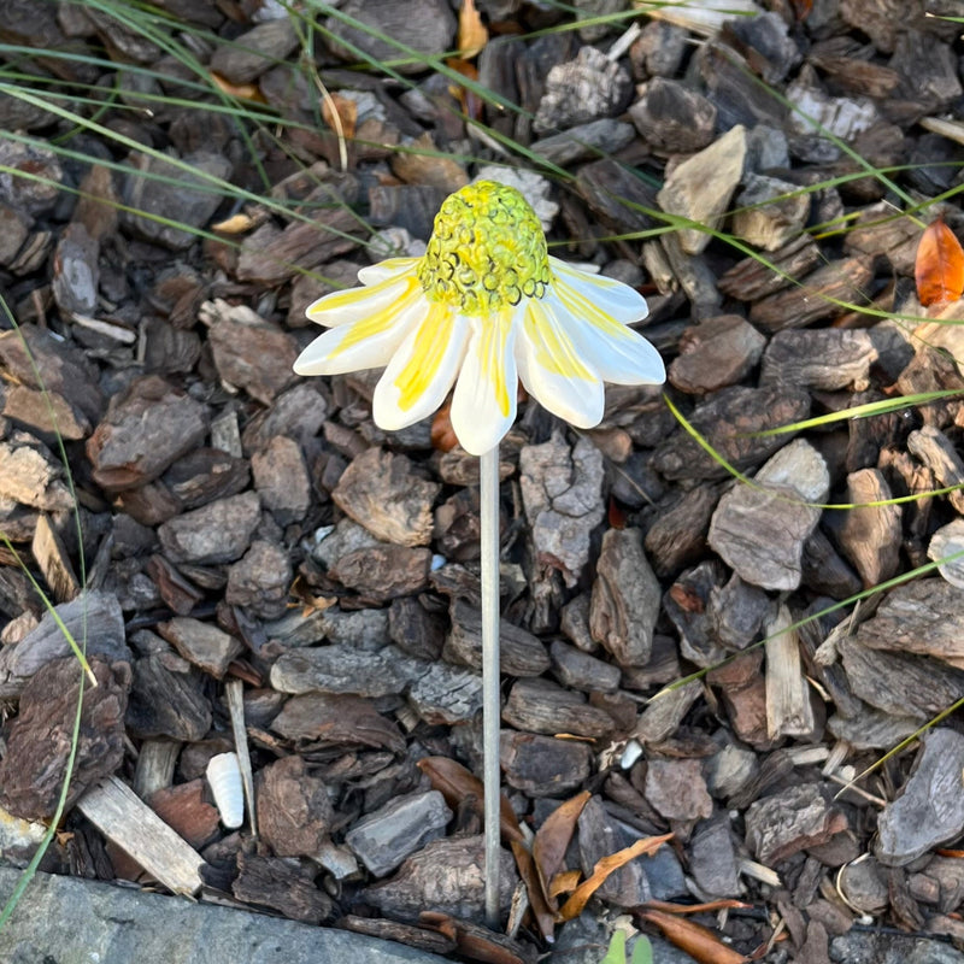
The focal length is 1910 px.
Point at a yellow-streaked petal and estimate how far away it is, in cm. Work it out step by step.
Position in the image: (487, 383)
Endpoints: (474, 454), (500, 311)
Size in the image = √((500 − 474)² + (454 − 311)²) = 145 px
Physical size ≈ 3.6 cm
Depth = focal length × physical size ÷ size in the image = 1910 × 3.6 ÷ 145 = 47.4 cm
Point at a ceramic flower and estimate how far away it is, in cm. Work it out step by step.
Position in the image: (482, 325)
Endpoints: (309, 315), (656, 351)
Size in the image = √((656 − 309)² + (351 − 315)²) = 349 px
Physical size ≈ 8.7 cm
Depth = focal length × physical size ÷ size in the image = 1910 × 8.7 ÷ 349 = 47.6 cm
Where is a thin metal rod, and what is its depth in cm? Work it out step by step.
Position in the image: (489, 677)
Endpoints: (489, 453), (493, 927)
Size in the image = √((493 − 489)² + (927 − 453)²) = 474 px
Physical size ≈ 12.7 cm
Depth = focal length × physical size ÷ size in the image = 1910 × 12.7 ÷ 474 = 51.2 cm
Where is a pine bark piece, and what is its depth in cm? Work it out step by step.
Position in the image: (732, 431)
Endpoints: (656, 469), (807, 394)
Size in the image = √((807 − 656)² + (469 − 394)²) = 169 px
Physical size ≈ 5.6 cm
Depth = focal length × physical size ÷ size in the image = 1910 × 5.6 ÷ 169 = 63.3 cm
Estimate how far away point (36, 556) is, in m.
0.63
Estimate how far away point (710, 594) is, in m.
0.61
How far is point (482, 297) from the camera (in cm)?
47.2
